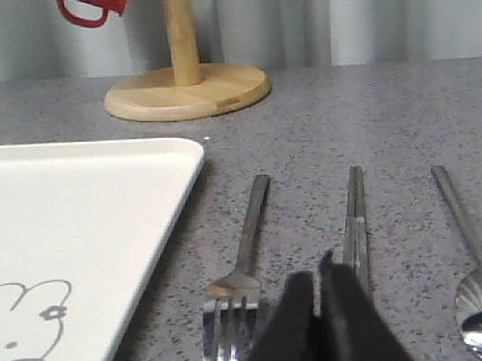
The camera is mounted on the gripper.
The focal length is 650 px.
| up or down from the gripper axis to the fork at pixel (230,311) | down |
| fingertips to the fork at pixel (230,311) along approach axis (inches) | 4.9 |
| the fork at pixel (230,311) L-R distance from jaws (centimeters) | 3.6 to the left |
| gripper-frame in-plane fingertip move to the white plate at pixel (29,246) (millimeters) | 157 to the left / 108 down |
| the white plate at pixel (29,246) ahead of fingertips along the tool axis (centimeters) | 21.2 |
